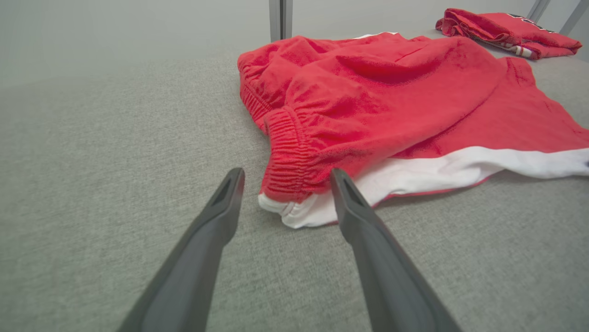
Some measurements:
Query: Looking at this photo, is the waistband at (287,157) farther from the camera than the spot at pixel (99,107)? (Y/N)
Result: N
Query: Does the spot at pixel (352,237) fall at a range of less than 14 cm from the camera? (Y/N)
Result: Y
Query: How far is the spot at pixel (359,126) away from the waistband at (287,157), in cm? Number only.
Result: 5.2
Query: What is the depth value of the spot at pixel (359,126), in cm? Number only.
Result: 13.3
